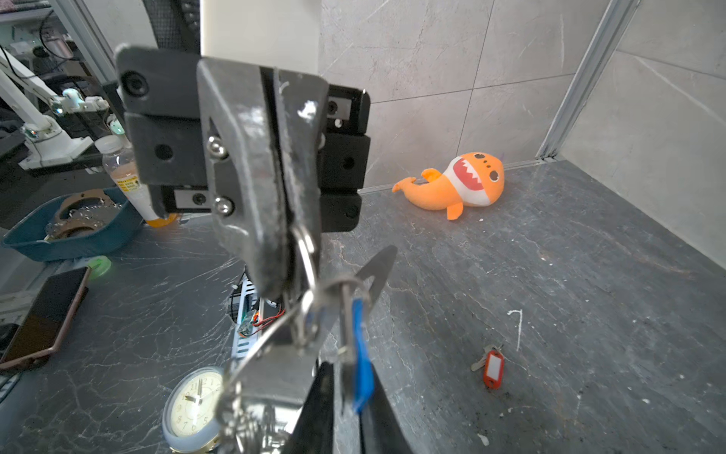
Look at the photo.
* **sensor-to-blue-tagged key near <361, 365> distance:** 8 cm.
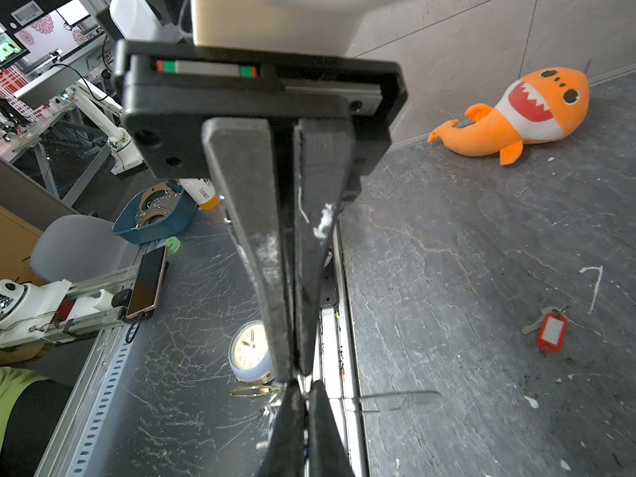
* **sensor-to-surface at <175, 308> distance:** 56 cm.
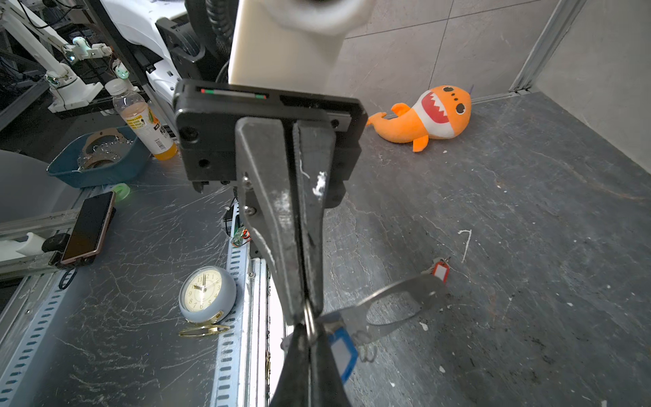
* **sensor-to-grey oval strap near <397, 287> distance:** 38 cm.
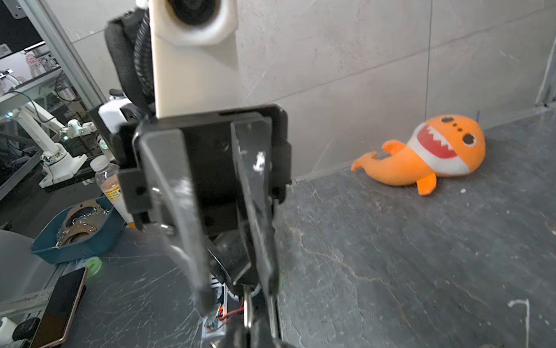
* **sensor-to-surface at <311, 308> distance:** 46 cm.
